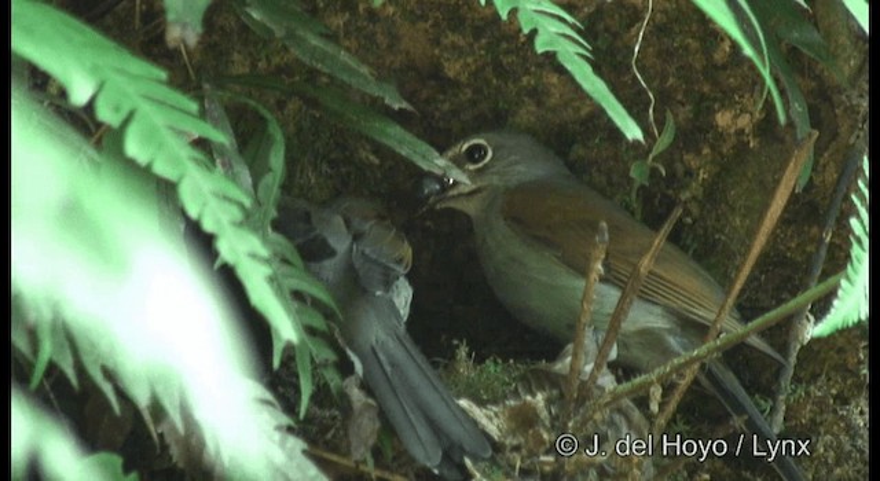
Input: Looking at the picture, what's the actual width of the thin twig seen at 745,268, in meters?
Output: 0.004m
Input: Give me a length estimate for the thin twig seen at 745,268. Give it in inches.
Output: 4.7in
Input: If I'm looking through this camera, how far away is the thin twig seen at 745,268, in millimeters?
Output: 737mm
